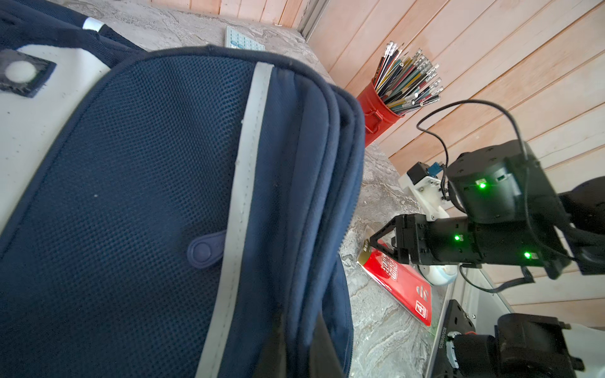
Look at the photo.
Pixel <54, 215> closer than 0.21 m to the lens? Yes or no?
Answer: Yes
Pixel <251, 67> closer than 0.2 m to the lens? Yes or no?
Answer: Yes
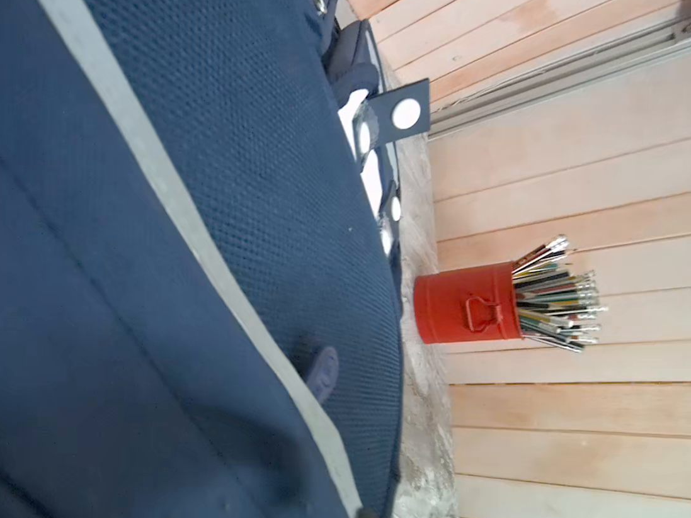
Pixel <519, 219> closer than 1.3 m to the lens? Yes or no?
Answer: Yes
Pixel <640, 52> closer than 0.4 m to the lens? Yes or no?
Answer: No
